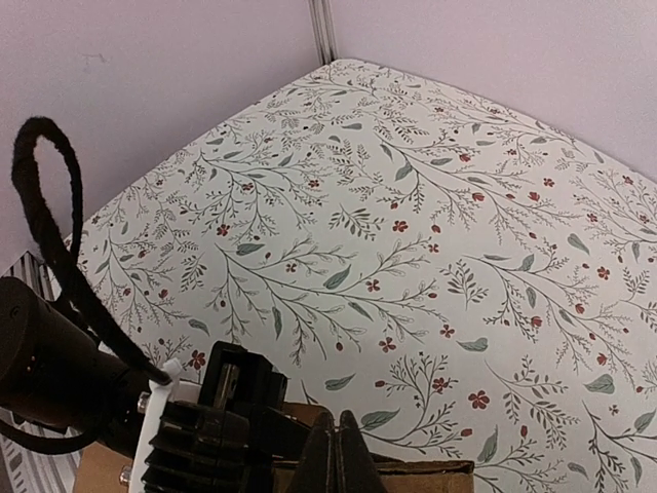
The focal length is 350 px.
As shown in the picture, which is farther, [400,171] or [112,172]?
[112,172]

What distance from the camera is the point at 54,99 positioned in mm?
387

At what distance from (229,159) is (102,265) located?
0.241 meters

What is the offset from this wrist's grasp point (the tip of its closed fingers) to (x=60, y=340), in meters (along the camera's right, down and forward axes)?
(-0.124, -0.009, 0.029)

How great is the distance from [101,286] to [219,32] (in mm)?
466

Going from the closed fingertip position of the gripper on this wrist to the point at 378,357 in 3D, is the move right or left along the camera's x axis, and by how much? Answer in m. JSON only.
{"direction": "right", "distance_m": 0.040}

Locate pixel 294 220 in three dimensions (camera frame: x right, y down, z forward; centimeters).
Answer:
(-4.2, -2.8, 40.2)

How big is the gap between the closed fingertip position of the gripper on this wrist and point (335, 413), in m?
0.189

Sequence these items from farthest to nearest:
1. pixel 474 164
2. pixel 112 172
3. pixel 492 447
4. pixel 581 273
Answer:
pixel 112 172 > pixel 474 164 > pixel 581 273 > pixel 492 447

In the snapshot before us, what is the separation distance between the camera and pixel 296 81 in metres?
0.639

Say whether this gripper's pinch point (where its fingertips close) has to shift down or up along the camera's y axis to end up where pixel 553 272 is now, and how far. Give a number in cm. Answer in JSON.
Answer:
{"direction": "up", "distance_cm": 2.4}

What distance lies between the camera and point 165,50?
1.571 ft

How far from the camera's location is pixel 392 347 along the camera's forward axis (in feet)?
0.954

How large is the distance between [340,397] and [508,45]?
0.529 meters

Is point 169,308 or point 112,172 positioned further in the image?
point 112,172

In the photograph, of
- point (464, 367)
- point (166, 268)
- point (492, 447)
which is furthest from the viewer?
point (166, 268)

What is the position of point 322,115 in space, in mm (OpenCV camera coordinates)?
(-12, -208, 540)

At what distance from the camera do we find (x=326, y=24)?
65.1cm

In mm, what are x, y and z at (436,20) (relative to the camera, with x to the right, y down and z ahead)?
(179, -376, 487)

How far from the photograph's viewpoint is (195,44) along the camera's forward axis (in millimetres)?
510

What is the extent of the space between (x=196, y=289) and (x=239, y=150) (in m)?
0.244

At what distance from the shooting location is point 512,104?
0.492m

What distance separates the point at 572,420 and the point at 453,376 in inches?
4.59

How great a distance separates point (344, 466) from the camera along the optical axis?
0.211 feet

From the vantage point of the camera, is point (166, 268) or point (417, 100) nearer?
point (166, 268)

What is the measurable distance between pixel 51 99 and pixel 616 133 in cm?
84.4

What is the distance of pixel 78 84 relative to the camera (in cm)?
40.4
